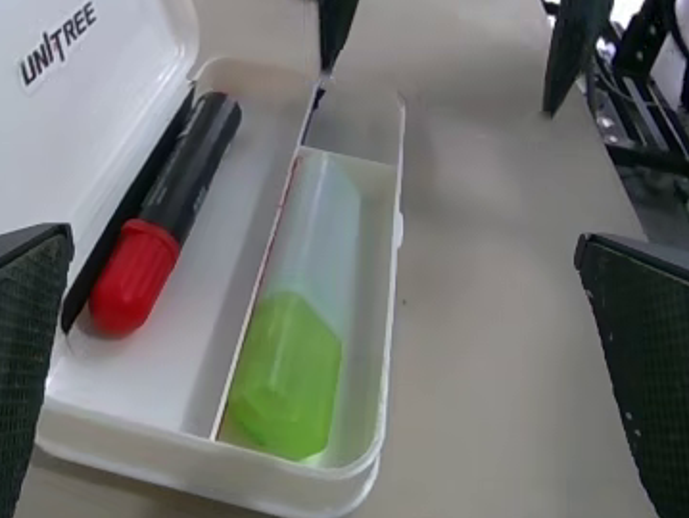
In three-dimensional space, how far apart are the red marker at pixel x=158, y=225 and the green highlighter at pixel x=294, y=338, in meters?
0.056 meters

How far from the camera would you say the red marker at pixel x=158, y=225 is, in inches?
8.4 inches

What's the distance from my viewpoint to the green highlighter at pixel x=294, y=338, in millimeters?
189 millimeters

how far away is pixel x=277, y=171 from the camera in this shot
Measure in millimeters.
263 millimeters

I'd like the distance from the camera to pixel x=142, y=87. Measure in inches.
10.3 inches

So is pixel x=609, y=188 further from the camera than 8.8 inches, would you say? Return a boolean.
true

